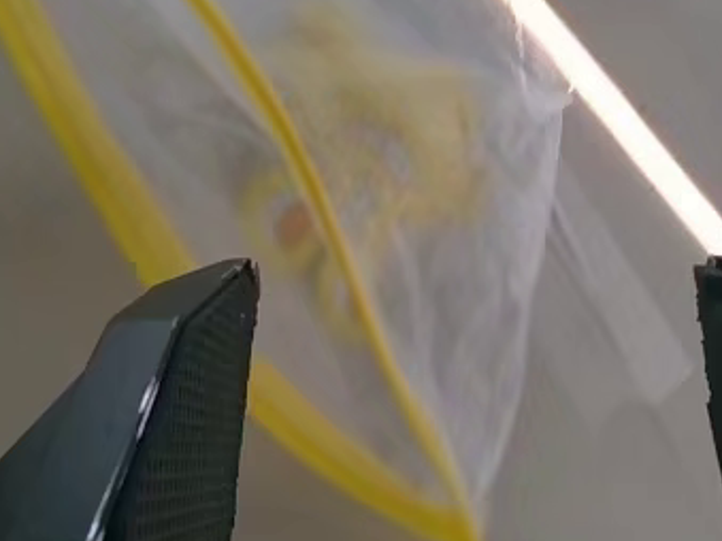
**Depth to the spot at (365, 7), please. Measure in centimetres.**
23.3 cm

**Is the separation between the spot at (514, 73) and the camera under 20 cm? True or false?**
false

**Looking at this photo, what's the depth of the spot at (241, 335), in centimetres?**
9.8 cm

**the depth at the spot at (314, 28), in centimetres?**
21.6 cm

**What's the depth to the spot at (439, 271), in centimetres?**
20.9 cm

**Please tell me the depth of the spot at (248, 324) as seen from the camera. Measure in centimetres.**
10.3 cm

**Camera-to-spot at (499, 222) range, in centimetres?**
23.0 cm

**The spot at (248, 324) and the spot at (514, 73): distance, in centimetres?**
18.9 cm

